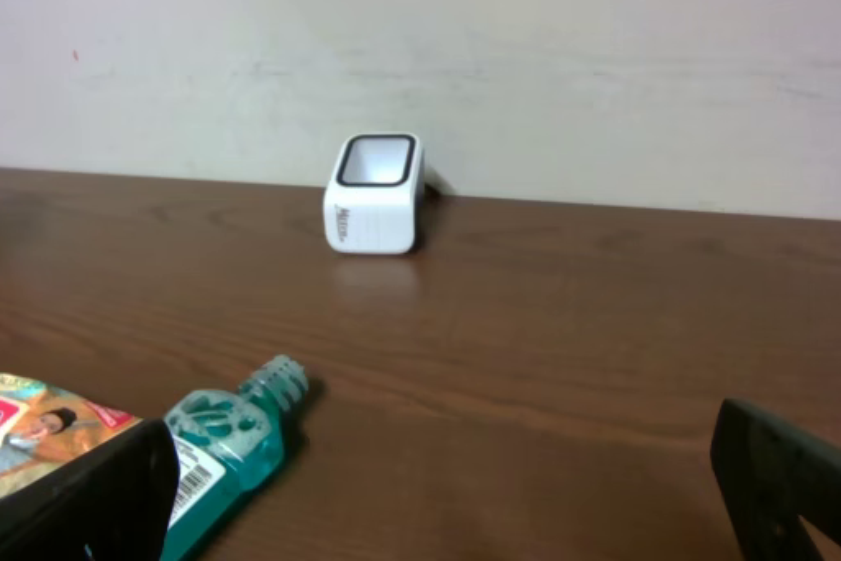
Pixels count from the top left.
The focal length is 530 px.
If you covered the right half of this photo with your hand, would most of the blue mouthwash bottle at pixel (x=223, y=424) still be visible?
Yes
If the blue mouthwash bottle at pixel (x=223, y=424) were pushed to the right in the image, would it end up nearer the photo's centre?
Yes
